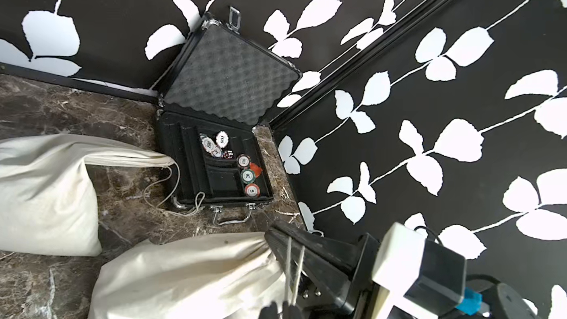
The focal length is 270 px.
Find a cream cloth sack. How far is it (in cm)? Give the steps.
Pixel: (17, 200)
Endpoints: (31, 252), (42, 135)
Span in the image = sqrt((42 - 31)^2 + (252 - 135)^2) = 118 px
Actual span: about 13.6 cm
Distance = focal length * actual span / span in the image = 270 * 13.6 / 118 = 31.1 cm
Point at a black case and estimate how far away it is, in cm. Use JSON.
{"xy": [227, 79], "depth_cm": 60.9}
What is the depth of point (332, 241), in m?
0.236
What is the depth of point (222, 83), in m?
0.611
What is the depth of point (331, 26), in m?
0.662
